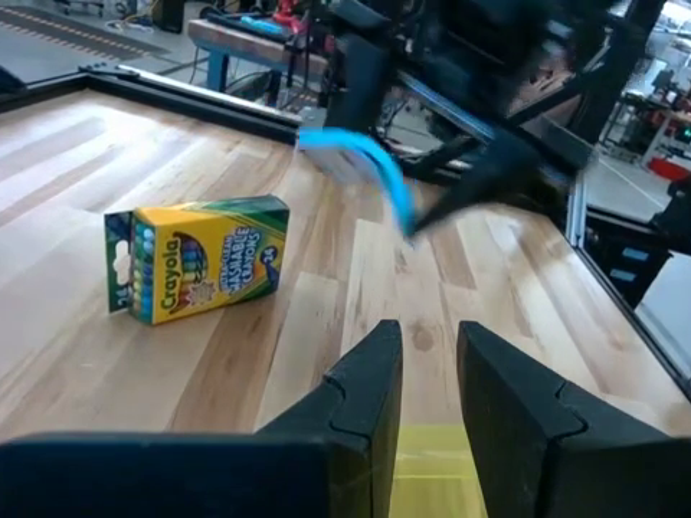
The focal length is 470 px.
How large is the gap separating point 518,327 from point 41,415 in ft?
1.195

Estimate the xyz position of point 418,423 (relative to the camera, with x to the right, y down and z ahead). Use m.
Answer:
(0.048, 0.108, 0.301)

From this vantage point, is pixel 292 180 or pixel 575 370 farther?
pixel 292 180

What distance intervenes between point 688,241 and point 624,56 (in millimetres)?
350

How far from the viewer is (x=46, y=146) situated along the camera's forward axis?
51.6 cm

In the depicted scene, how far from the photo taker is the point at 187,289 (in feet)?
1.058

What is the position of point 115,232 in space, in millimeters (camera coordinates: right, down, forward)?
(-140, -16, 302)

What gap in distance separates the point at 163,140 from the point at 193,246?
1.180 feet

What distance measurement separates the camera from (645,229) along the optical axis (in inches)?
29.60

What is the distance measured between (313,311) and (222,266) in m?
0.083

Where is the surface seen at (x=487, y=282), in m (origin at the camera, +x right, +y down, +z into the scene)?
(0.154, 0.026, 0.491)

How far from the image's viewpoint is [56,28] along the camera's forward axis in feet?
14.042

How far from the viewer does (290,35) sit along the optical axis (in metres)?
1.845

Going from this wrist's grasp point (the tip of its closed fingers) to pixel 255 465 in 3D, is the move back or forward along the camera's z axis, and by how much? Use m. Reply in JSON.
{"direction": "back", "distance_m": 0.072}

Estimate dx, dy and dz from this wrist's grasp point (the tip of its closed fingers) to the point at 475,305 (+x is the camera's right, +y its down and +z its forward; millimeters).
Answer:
(105, 25, 336)

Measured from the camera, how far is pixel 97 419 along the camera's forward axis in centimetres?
25.7

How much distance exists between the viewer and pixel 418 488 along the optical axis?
0.257 metres

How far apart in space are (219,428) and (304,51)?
5.235 feet

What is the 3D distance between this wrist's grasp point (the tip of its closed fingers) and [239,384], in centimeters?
21.7

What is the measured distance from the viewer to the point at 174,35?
180.46 inches

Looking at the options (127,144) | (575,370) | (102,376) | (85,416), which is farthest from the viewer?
(127,144)

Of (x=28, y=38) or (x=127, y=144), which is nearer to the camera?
(x=127, y=144)

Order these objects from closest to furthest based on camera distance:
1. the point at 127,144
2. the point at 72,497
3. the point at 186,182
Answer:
the point at 72,497, the point at 186,182, the point at 127,144

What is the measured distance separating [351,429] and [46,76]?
758mm

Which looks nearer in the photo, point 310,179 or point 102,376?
point 102,376

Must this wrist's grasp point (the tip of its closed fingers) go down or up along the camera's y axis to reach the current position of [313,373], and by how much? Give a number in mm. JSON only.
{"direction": "down", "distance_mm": 58}

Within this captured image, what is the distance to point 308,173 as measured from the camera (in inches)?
25.16
